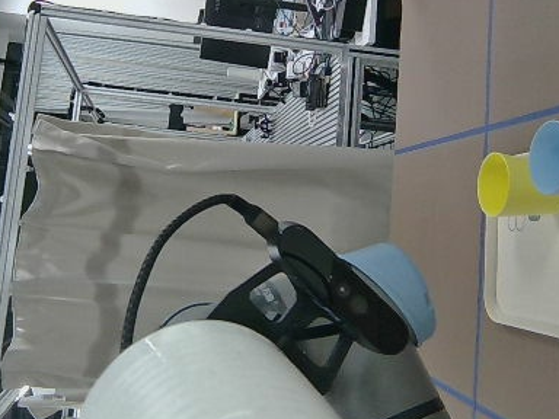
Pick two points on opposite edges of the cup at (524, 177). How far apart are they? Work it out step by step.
Physical size ≈ 6.9 cm
Opposite edges: (524, 154), (524, 214)
Apparent size = 214 - 154 = 60 px
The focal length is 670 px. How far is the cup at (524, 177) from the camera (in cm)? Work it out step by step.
Distance from the camera = focal length * physical size / apparent size = 670 * 6.9 / 60 = 77.0 cm
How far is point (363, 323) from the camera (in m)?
0.389
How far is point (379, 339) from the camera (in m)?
0.384
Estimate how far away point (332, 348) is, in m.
0.393
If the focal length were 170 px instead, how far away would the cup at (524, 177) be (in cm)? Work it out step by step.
Distance from the camera = focal length * physical size / apparent size = 170 * 6.9 / 60 = 19.6 cm
